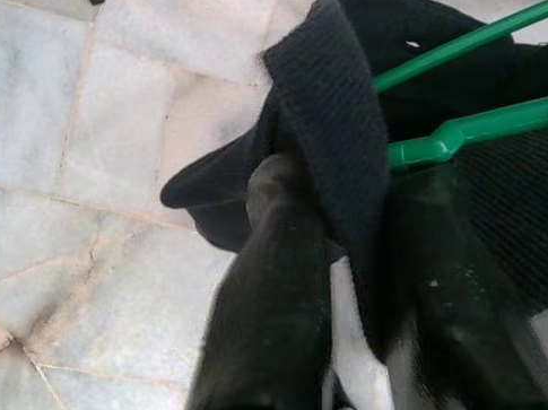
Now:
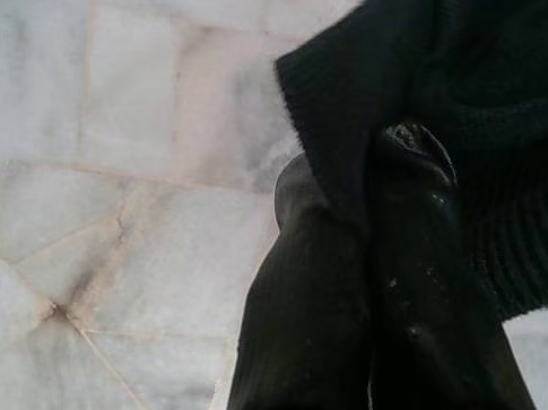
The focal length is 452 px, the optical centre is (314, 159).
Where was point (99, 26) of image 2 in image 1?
[95, 62]
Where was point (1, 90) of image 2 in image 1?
out of view
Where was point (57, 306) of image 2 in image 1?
[14, 338]
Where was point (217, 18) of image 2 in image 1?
[210, 67]
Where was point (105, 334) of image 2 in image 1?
[61, 371]
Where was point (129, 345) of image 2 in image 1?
[85, 383]
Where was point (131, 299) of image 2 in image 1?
[93, 336]
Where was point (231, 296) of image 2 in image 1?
[195, 339]
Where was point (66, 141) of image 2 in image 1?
[46, 171]
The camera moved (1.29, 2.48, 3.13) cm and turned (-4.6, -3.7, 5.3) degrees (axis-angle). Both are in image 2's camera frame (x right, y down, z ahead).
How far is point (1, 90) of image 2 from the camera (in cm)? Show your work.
Same point in image 1: out of view, so can't triangulate
Depth ≈ 67.3 cm
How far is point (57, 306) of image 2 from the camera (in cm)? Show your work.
Same point in image 1: (14, 338)
Lens distortion: small
Without the rotation = (14, 338) rotated by (4.6, 3.7, -5.3) degrees = (77, 315)
Shift in x = 77 - 57 = 20 px
Pixels from centre = 77 - 314 = -237 px
Depth = (focal length * move right - pixels from centre * move ahead) / shift = (452 * 1.29 - (-237) * 3.13) / 20 = (583.08 - (-741.81)) / 20 = 1324.89 / 20 = 66.2 cm
